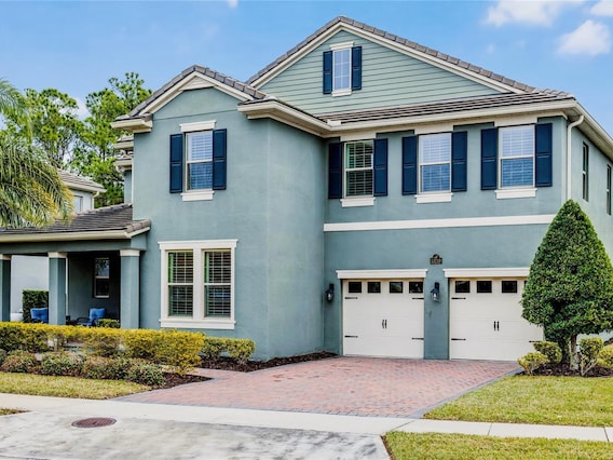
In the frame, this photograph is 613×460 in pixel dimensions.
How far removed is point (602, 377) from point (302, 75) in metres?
12.7

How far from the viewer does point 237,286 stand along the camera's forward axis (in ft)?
63.5

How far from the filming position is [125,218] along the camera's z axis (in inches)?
846

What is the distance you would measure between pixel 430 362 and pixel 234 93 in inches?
331

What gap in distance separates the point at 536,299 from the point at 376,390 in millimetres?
4654

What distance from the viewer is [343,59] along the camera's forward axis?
2311cm

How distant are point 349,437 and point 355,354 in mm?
11283

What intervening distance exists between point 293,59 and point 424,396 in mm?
13183

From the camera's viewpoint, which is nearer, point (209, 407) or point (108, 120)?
point (209, 407)

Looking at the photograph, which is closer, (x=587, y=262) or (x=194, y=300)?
(x=587, y=262)

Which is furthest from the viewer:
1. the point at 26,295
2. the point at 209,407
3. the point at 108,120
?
the point at 108,120

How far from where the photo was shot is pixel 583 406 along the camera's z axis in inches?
472

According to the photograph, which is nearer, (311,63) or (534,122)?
(534,122)

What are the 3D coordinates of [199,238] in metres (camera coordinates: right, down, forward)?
(-2.78, 0.21, 19.98)

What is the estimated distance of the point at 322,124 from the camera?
20836 millimetres

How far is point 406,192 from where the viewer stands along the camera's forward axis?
67.5ft

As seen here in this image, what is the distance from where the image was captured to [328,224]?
70.9ft

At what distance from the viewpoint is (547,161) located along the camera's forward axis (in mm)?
19022

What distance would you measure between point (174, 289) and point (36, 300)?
45.5ft

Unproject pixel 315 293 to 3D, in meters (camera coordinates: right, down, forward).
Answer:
(0.25, 1.73, 21.15)

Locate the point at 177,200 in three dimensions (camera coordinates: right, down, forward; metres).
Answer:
(-3.41, -0.78, 20.38)

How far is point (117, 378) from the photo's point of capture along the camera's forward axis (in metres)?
15.3

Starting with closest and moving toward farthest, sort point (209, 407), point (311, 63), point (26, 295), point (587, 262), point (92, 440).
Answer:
point (92, 440)
point (209, 407)
point (587, 262)
point (311, 63)
point (26, 295)
